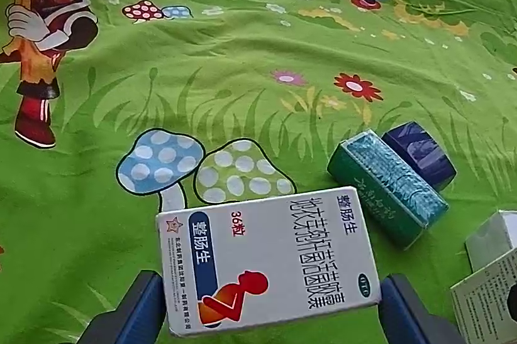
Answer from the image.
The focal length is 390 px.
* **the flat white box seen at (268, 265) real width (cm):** 4
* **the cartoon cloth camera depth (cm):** 16
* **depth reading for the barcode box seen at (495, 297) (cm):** 16
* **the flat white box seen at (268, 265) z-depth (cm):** 11
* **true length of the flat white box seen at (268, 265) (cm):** 7
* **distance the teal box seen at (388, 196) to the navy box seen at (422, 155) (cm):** 5
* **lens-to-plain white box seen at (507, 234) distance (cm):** 19
